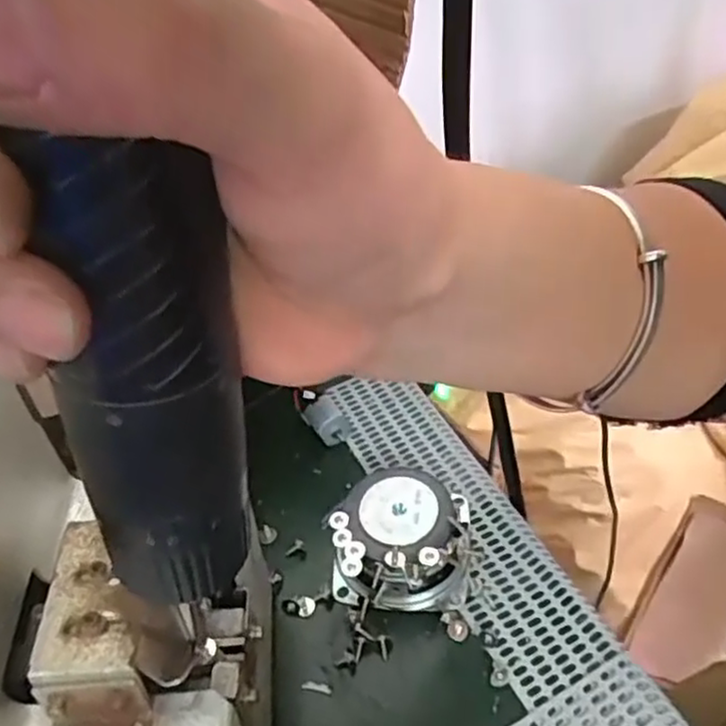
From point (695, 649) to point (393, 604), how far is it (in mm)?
787

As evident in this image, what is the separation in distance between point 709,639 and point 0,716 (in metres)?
0.931

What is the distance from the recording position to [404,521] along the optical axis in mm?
278

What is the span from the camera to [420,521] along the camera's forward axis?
0.277m

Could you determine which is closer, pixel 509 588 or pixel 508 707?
pixel 508 707

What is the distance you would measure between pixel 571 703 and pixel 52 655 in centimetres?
17.6

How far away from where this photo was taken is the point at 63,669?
0.170m

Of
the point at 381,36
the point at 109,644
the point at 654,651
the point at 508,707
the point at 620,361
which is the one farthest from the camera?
the point at 654,651

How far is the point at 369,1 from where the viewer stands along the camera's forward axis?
1.400 ft

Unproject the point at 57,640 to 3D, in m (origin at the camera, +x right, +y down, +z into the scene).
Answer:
(-0.075, 0.068, 0.175)

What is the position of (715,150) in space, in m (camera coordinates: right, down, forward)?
(0.361, -0.217, 0.732)

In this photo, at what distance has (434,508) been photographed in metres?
0.280

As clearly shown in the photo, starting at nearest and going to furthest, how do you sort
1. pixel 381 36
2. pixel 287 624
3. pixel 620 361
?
pixel 620 361
pixel 287 624
pixel 381 36

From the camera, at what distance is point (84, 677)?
170 mm

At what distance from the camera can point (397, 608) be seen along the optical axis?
11.09 inches

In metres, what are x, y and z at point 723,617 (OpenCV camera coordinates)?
(0.457, 0.323, 0.907)

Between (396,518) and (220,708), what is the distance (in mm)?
111

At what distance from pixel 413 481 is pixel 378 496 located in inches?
0.61

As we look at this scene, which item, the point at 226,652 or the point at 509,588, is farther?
the point at 509,588

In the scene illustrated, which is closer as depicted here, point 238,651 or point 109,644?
point 109,644

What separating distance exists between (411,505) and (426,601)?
0.125 feet

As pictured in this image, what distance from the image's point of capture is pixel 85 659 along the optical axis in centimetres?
17.1

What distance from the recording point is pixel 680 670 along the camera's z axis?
908 millimetres
